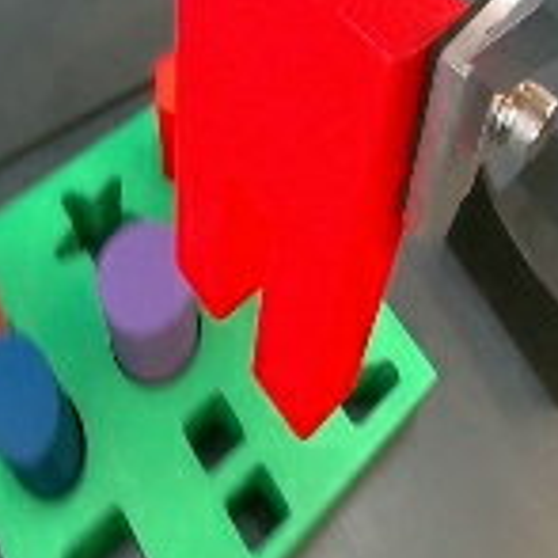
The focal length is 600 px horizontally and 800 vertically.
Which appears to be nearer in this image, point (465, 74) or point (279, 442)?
point (465, 74)

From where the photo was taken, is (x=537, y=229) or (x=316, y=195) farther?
(x=537, y=229)

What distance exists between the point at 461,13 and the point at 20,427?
9.65 inches

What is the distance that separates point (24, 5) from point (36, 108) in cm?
5.7

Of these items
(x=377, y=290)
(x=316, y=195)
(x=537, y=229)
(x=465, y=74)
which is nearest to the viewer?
(x=465, y=74)

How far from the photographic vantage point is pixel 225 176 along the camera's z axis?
15.9 cm

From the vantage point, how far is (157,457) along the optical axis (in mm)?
329

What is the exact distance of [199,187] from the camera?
170 mm

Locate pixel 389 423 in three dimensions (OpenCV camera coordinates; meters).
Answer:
(0.063, 0.061, 0.345)

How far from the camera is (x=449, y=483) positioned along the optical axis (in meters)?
0.385

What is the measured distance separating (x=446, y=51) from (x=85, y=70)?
0.408 meters

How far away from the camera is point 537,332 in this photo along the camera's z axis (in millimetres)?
400

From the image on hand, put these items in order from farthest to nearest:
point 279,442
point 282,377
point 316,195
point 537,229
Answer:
point 537,229
point 279,442
point 282,377
point 316,195

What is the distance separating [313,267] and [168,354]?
19.7 centimetres

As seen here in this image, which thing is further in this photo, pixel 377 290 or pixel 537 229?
pixel 537 229

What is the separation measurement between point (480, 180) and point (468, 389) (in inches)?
4.21

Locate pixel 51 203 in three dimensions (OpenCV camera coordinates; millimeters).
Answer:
(-146, -37, 381)

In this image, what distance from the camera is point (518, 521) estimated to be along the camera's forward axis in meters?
0.379

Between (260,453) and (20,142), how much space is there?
0.263 m

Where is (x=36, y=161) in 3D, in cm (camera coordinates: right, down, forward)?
(-18.6, -6.8, 45.2)

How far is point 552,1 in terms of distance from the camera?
90 millimetres

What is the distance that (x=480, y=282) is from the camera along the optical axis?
1.426 feet

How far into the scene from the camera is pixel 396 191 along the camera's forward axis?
5.11 inches
